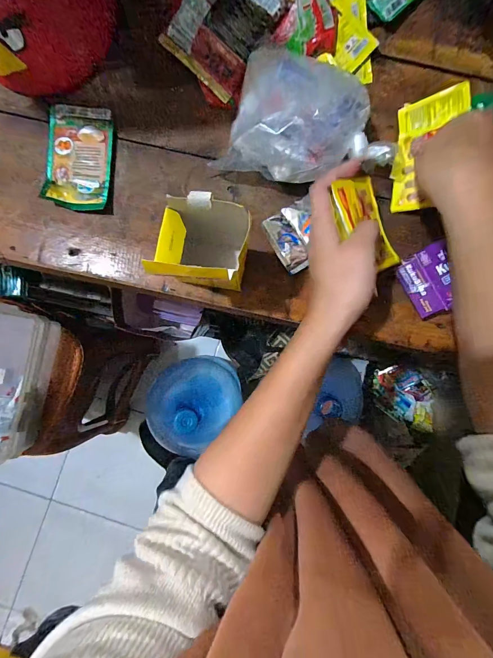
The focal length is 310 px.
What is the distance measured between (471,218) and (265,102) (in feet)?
0.629

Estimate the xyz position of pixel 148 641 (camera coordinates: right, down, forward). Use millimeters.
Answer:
(-57, 180, 182)

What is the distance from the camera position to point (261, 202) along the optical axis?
12.49 inches

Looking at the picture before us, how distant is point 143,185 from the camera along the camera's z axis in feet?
1.033

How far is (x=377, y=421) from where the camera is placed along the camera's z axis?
107.6 cm

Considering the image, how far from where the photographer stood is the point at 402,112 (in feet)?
1.049

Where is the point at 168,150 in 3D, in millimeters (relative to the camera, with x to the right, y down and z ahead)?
(-79, -180, 317)

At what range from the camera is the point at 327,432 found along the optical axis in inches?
20.33

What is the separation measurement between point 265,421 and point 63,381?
1.838ft

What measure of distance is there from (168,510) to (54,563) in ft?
4.510

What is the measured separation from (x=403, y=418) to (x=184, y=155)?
1.048 m

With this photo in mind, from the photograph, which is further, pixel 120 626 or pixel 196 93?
pixel 196 93

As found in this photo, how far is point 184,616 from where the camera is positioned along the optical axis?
19.6 cm

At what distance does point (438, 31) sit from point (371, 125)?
123 mm

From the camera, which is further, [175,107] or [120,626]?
[175,107]

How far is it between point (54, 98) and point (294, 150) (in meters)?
0.242

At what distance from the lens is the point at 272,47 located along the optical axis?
0.971 ft

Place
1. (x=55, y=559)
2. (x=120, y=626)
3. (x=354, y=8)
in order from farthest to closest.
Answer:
(x=55, y=559), (x=354, y=8), (x=120, y=626)

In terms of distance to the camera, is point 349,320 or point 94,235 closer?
point 349,320

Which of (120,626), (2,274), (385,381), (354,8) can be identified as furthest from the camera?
(385,381)

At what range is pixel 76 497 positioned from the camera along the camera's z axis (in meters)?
1.194

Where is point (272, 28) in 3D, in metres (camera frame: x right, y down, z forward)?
(0.024, -0.279, 0.292)

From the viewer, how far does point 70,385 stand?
2.179ft
